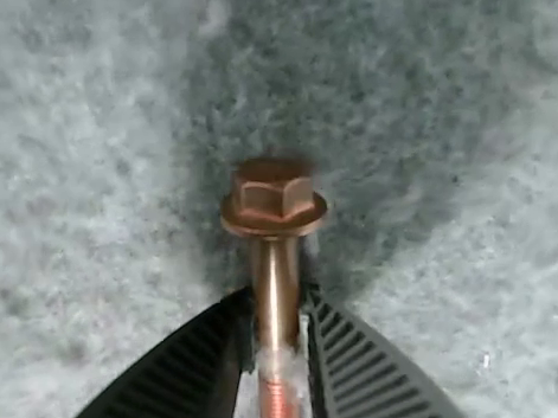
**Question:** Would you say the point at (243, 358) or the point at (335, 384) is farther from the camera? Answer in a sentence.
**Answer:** It would be the point at (243, 358).

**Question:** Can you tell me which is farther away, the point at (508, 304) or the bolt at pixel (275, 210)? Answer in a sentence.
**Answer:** The point at (508, 304) is farther.

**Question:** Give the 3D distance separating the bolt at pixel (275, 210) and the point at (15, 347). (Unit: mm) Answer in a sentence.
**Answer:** The distance is about 85 mm.

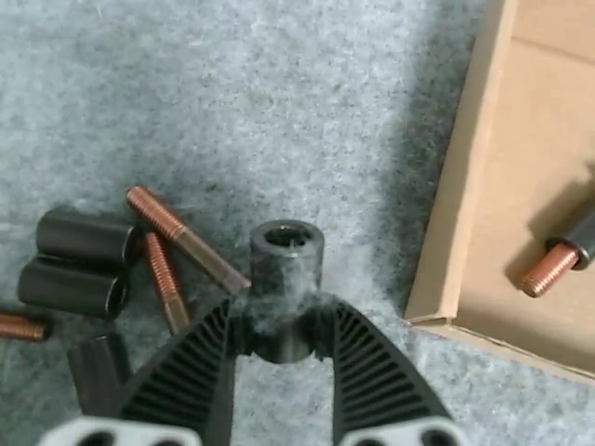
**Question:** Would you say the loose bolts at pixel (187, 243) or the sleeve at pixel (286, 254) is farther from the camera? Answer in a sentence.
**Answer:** It would be the loose bolts.

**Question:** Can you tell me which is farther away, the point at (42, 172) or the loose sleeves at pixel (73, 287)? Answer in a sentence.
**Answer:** The point at (42, 172) is farther.

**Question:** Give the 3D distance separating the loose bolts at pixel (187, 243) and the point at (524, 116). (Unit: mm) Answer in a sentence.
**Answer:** The distance is about 160 mm.

